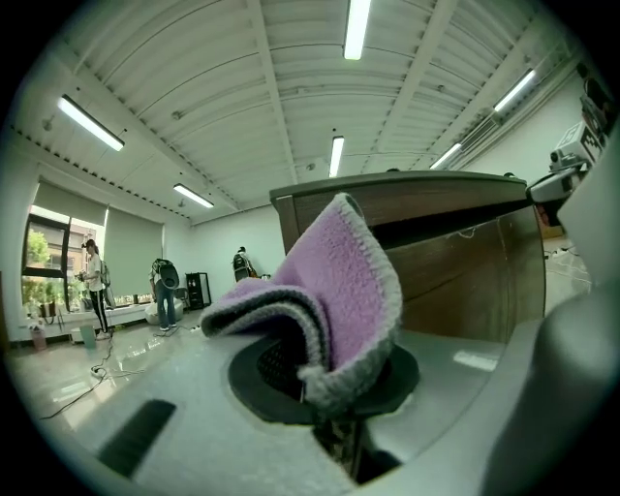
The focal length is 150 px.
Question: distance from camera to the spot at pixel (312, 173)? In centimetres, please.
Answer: It's about 354.6 centimetres away.

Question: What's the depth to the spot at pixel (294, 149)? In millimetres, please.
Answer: The spot at pixel (294, 149) sits about 2599 millimetres away.

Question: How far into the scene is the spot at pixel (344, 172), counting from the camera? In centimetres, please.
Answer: 374.9 centimetres.

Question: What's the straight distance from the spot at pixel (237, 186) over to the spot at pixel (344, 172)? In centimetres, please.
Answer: It's about 280.9 centimetres.

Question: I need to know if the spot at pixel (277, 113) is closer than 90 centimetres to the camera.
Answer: No.

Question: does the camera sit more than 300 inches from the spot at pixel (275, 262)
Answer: No.

